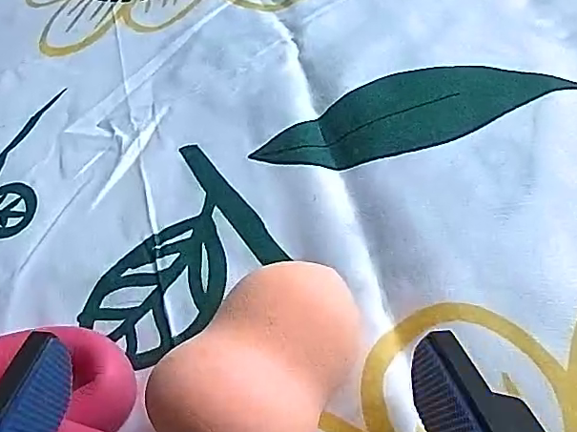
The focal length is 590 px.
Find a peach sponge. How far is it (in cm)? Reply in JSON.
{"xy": [256, 375], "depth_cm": 11.1}
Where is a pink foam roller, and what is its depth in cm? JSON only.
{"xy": [105, 383], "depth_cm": 14.1}
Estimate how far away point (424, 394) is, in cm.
10.8
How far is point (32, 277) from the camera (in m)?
0.191
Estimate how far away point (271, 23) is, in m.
0.246
